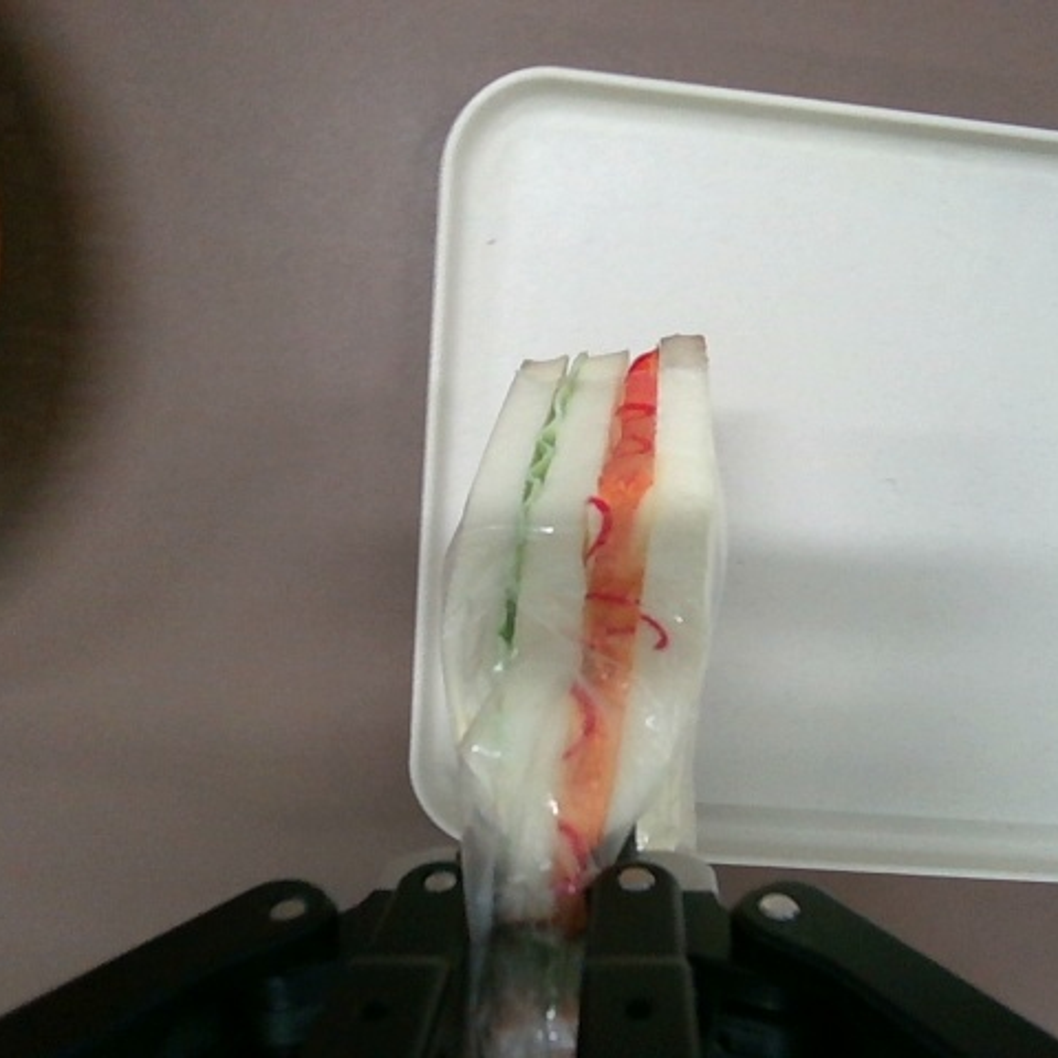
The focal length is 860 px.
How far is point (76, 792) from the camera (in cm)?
31.2
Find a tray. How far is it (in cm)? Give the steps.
Position in the image: (975, 510)
Endpoints: (863, 869), (906, 114)
Size in pixels = sqrt((906 - 863)^2 + (869 - 114)^2) = 756 px
Real size: about 26.9 cm
Depth = focal length * real size / size in pixels = 860 * 26.9 / 756 = 30.6 cm
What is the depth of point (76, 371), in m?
0.282
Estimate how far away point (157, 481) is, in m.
0.291
